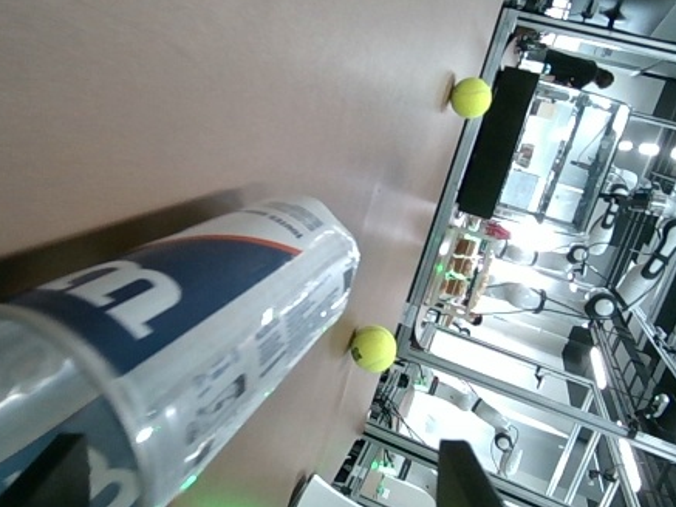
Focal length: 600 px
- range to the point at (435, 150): 1.08 m.
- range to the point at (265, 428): 0.54 m.
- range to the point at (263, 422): 0.53 m.
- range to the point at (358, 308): 0.83 m.
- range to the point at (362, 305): 0.85 m.
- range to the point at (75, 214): 0.19 m.
